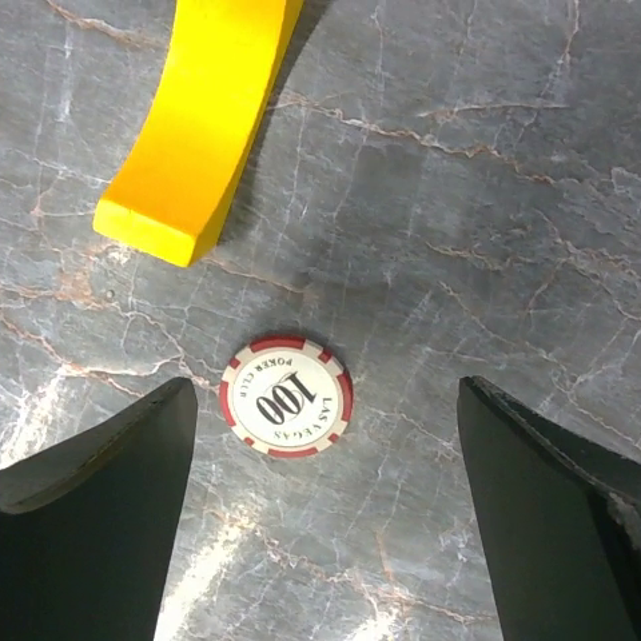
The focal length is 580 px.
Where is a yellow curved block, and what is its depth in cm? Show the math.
Position in the image: (167, 196)
Endpoints: (153, 98), (254, 138)
Apparent size = √((254 − 153)² + (138 − 98)²) = 109 px
Actual size ≈ 2.6 cm
Depth = focal length × actual size / apparent size = 580 × 2.6 / 109 = 13.8 cm
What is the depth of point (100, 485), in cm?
8.7
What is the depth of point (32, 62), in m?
0.15
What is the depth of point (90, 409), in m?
0.18
